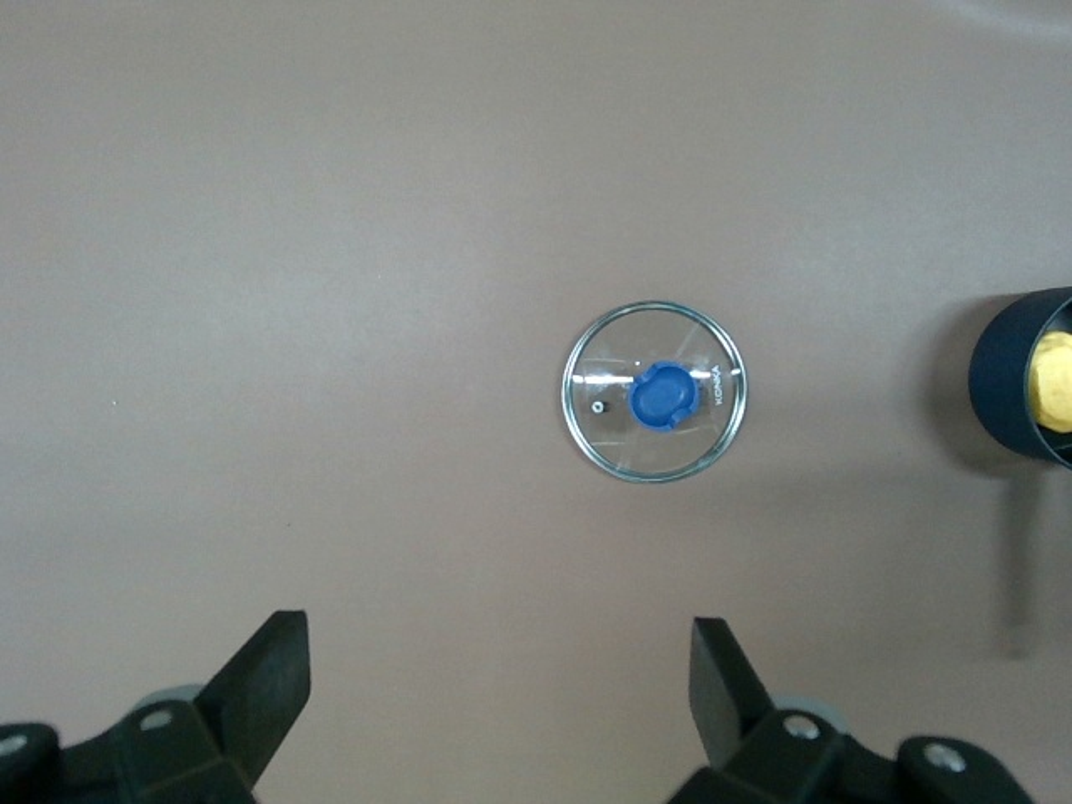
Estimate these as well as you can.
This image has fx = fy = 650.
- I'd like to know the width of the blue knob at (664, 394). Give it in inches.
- 2.3 in
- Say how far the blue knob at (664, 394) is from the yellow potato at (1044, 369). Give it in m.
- 0.329 m
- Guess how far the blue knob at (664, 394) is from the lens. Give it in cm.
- 55.4 cm
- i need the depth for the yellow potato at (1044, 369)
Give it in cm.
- 55.3 cm
